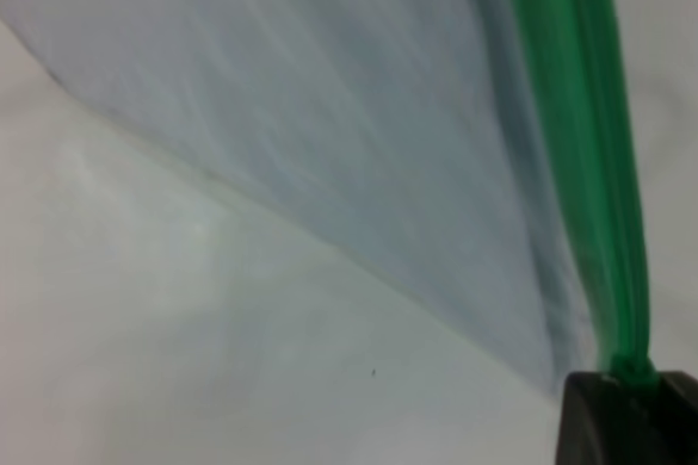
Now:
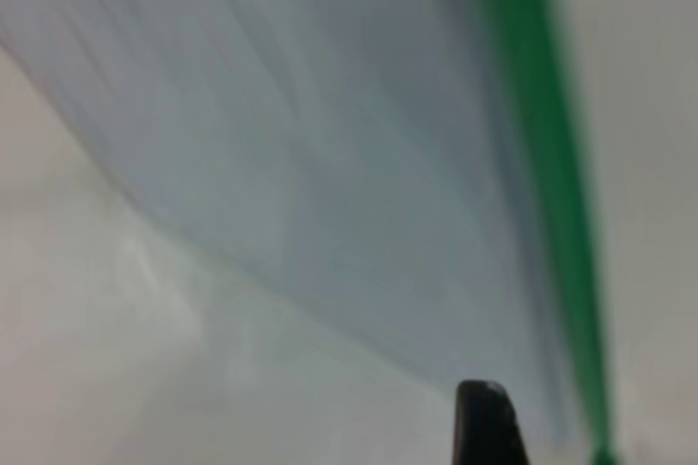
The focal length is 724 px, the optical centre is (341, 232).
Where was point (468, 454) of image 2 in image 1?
on the gripper
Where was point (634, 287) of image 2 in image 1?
out of view
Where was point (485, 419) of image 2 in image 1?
on the gripper
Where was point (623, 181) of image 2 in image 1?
out of view
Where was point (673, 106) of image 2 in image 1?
out of view
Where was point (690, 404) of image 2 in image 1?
out of view
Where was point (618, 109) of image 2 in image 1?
out of view
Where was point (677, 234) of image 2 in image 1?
out of view
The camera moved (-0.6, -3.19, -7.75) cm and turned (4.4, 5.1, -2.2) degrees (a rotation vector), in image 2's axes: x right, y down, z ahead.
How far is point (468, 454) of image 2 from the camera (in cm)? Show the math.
Same point in image 1: it moves with the camera, so can't triangulate
Depth by eye ≈ 9.9 cm
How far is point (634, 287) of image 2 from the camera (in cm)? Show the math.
Same point in image 1: out of view, so can't triangulate
Depth by eye ≈ 25.7 cm
